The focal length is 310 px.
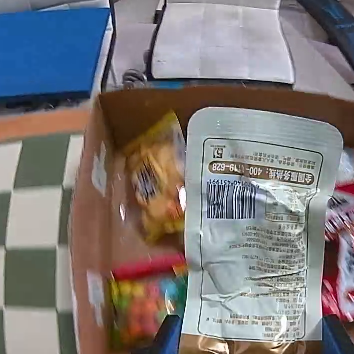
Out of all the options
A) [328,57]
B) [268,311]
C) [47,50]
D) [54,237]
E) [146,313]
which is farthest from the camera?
[328,57]

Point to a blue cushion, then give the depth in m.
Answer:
(33,55), 0.717 m

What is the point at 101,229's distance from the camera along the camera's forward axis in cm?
30.1

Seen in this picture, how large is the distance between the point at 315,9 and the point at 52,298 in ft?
5.405

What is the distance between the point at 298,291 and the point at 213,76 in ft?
2.556

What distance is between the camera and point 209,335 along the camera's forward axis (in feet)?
0.342

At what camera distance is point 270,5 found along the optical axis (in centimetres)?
92.7

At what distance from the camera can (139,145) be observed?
33.9 centimetres

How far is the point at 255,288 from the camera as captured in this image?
9.8 centimetres

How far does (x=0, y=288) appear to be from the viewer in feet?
1.038

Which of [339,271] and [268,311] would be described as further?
[339,271]

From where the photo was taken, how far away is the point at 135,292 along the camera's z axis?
28.0 cm

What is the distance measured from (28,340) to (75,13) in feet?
2.662

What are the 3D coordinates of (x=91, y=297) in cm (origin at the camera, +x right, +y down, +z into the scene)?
(-7.8, 9.9, 24.7)

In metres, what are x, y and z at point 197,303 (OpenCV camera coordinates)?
(0.007, 0.047, 0.110)

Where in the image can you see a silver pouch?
[255,220]

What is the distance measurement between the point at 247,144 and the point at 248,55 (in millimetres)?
827

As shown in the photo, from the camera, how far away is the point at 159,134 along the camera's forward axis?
1.048ft

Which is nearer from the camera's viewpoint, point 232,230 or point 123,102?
point 232,230
